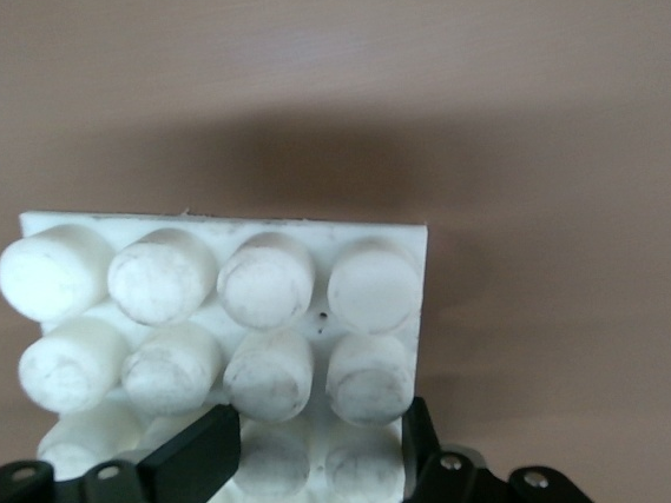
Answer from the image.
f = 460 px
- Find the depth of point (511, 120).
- About 132 mm from the camera.
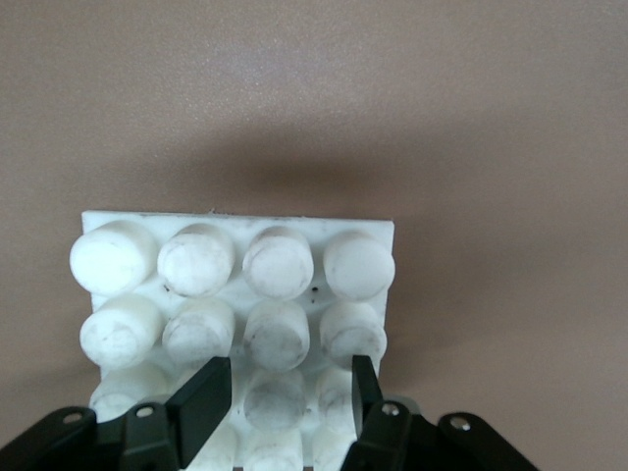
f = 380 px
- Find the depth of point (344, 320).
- About 158 mm from the camera.
